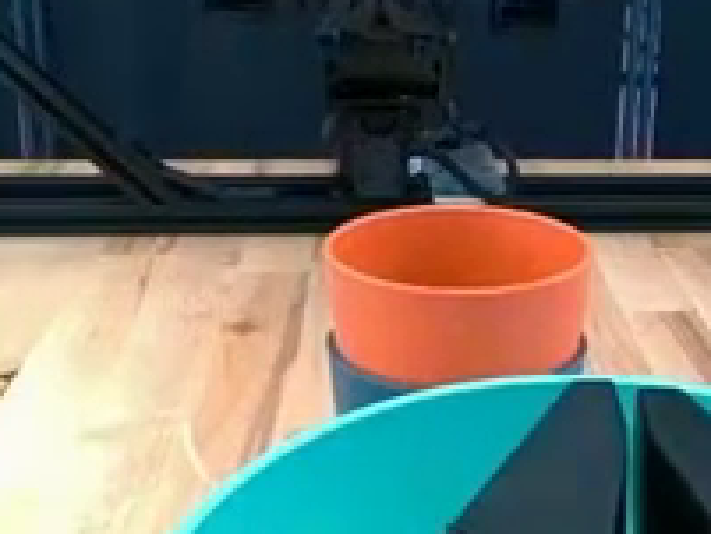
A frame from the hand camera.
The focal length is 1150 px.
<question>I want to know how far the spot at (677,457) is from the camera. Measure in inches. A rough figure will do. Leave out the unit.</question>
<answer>3</answer>
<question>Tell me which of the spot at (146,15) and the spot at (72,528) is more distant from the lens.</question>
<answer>spot at (146,15)</answer>
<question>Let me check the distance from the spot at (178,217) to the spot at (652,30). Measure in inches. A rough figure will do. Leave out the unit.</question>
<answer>39</answer>
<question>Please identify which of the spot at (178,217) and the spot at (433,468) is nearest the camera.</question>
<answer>spot at (433,468)</answer>
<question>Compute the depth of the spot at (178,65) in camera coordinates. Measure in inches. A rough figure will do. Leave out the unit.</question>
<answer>65</answer>
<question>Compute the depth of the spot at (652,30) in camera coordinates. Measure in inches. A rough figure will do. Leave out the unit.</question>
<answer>61</answer>
